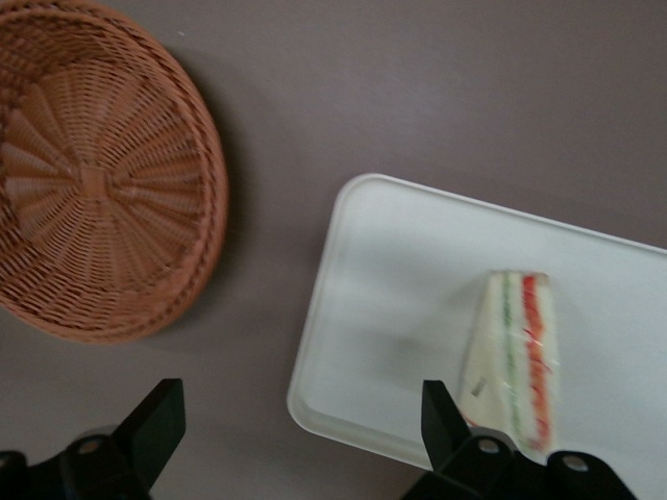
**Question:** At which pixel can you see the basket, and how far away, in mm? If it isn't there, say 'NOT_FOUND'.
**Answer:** (99, 172), 380 mm

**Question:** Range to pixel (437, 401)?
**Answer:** around 127 mm

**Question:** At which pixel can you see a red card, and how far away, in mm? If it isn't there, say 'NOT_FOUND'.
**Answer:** NOT_FOUND

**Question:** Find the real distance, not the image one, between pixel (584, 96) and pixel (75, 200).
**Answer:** around 463 mm

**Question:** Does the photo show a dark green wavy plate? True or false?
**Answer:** false

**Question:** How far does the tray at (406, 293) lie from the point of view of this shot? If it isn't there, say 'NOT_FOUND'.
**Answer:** around 374 mm

